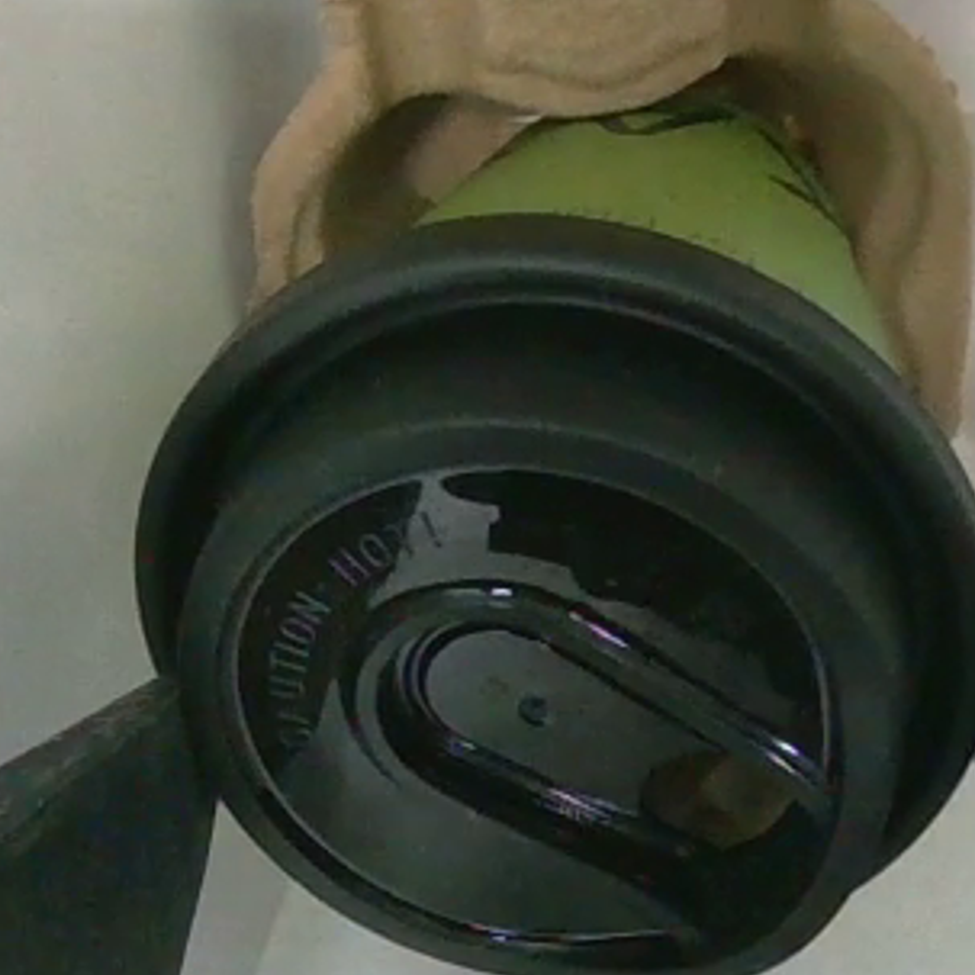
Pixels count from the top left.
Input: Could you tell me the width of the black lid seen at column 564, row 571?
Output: Roughly 3.1 inches.
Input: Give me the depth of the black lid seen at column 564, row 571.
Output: Around 4.9 inches.
